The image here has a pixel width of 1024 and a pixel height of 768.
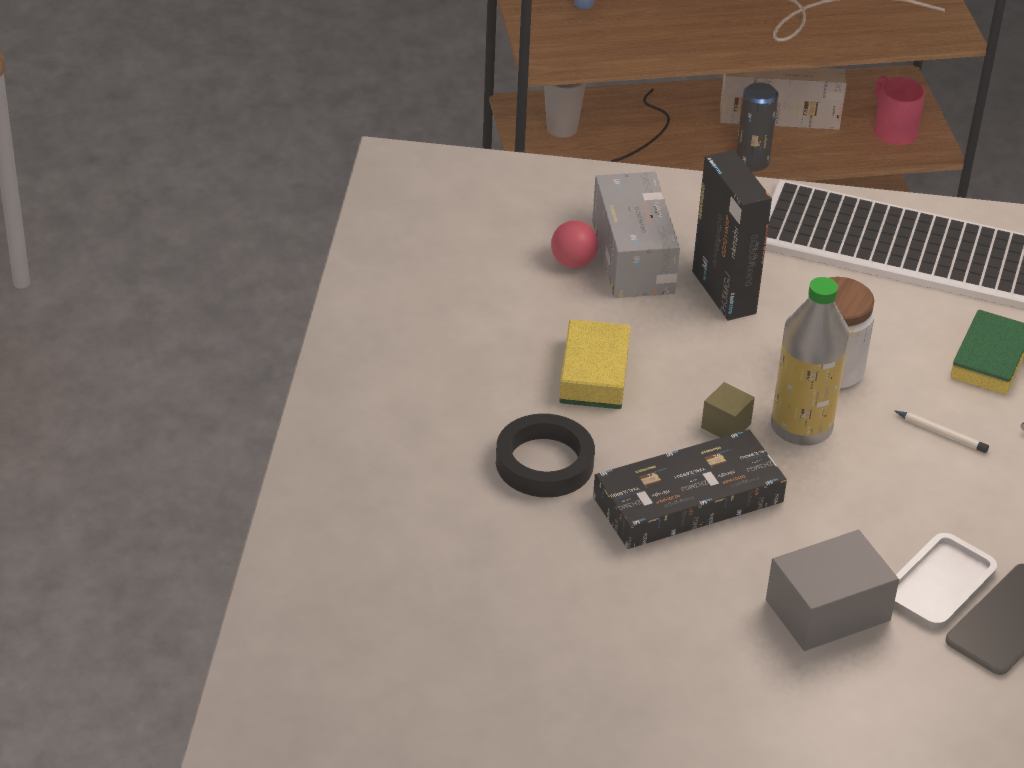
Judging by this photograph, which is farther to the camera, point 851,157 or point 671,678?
point 851,157

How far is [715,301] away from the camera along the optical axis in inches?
112.25

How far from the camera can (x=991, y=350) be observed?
9.083 feet

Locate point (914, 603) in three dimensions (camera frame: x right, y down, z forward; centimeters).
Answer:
(41.6, 22.7, 250.3)

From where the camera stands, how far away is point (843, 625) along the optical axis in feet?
8.051

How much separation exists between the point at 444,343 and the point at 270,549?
37.7cm

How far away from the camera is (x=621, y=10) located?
11.979ft

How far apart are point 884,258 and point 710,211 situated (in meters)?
0.243

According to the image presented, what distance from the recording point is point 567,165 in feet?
9.990

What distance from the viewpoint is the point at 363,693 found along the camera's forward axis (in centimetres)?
239.1

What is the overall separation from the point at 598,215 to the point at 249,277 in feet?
4.457

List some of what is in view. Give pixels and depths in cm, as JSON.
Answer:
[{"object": "sponge", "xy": [990, 352], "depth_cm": 276.6}, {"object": "block", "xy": [727, 411], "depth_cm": 265.6}]

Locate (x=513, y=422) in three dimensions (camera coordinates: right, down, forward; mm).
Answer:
(2, 42, 2655)

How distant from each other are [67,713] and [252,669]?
3.604 feet

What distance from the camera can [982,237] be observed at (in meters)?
2.939

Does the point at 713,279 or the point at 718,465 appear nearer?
the point at 718,465

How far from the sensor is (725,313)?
2832mm

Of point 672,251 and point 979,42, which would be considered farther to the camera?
point 979,42
